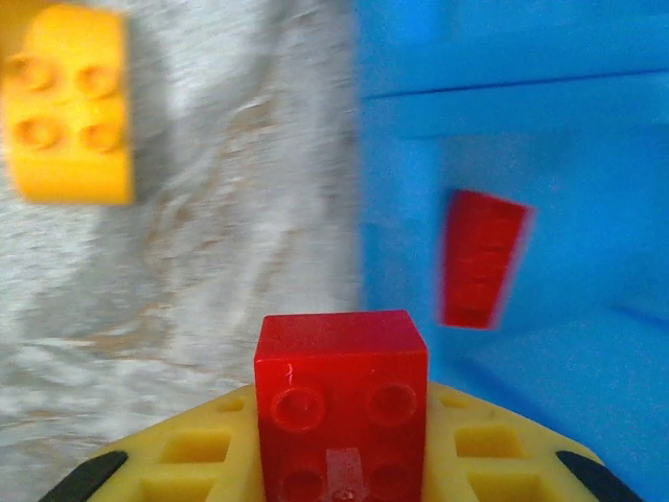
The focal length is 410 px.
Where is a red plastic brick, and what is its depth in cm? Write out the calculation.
Pixel: (486, 224)
Edge pixels: (457, 325), (494, 198)
Size in pixels = √((494 - 457)² + (325 - 198)²) = 132 px
Real size ≈ 6.3 cm
Distance = focal length · real size / size in pixels = 410 · 6.3 / 132 = 19.6 cm
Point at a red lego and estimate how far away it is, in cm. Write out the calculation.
Pixel: (342, 377)
Edge pixels: (258, 406), (424, 406)
Size in pixels = 424 - 258 = 166 px
Real size ≈ 2.9 cm
Distance = focal length · real size / size in pixels = 410 · 2.9 / 166 = 7.2 cm
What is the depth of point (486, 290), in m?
0.20
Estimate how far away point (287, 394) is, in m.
0.07
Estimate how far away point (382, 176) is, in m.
0.13
